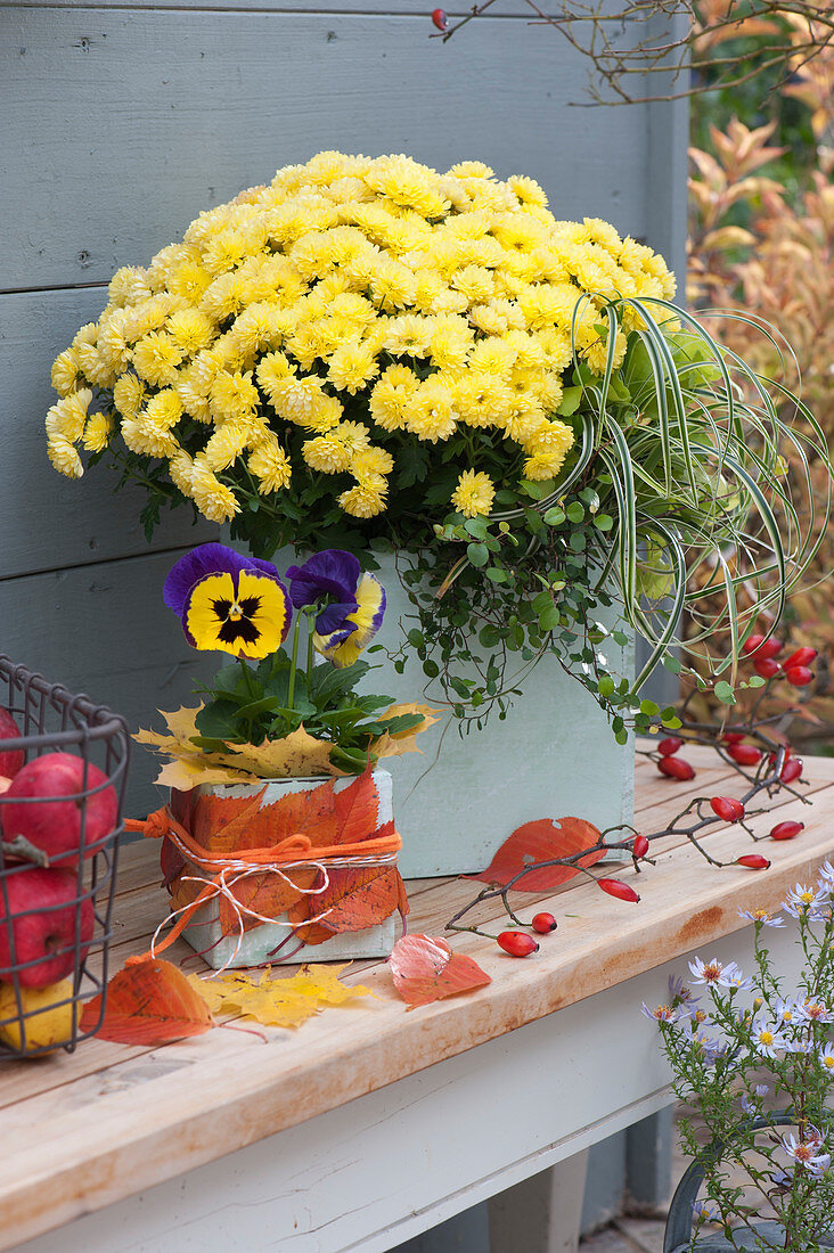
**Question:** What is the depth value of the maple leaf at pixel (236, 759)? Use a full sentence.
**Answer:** Looking through the camera, the maple leaf at pixel (236, 759) is about 42.5 inches away.

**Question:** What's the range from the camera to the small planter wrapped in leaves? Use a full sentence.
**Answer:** From where the picture was taken, the small planter wrapped in leaves is about 42.6 inches away.

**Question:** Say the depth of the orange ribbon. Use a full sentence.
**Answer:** The distance between the camera and the orange ribbon comes out to 41.9 inches.

